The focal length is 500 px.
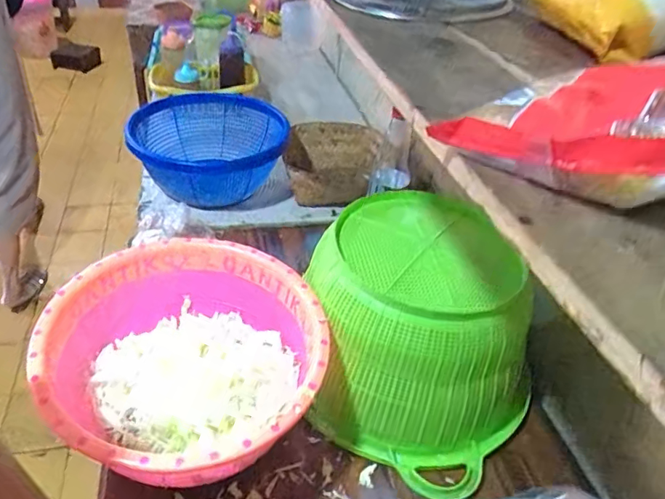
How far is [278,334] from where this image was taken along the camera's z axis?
2.167 ft

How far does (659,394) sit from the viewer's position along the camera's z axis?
0.182m

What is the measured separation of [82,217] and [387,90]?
1.915 meters

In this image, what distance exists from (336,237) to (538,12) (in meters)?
0.307

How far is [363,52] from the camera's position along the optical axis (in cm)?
43.3

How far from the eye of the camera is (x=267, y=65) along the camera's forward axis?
151.7 centimetres

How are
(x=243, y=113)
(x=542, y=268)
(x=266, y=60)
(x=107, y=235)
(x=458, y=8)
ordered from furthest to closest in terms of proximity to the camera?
1. (x=107, y=235)
2. (x=266, y=60)
3. (x=243, y=113)
4. (x=458, y=8)
5. (x=542, y=268)

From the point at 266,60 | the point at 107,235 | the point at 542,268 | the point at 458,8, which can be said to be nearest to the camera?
the point at 542,268

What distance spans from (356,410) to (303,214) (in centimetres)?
45.4

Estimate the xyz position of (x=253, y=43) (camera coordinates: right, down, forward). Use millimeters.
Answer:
(-262, -676, 1610)

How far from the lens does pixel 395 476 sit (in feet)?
1.979

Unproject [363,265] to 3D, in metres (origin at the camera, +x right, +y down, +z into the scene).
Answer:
(0.035, 0.019, 0.609)

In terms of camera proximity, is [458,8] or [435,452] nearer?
[458,8]

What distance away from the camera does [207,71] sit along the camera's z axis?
129.4 cm

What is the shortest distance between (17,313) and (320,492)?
148.2cm

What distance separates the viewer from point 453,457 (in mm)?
618

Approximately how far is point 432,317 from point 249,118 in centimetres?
66.2

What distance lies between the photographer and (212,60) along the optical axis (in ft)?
4.233

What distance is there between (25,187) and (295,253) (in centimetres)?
94.2

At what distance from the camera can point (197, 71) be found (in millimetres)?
1293

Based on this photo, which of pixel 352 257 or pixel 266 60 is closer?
pixel 352 257

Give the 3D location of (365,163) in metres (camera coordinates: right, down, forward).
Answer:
(0.070, -0.187, 1.094)
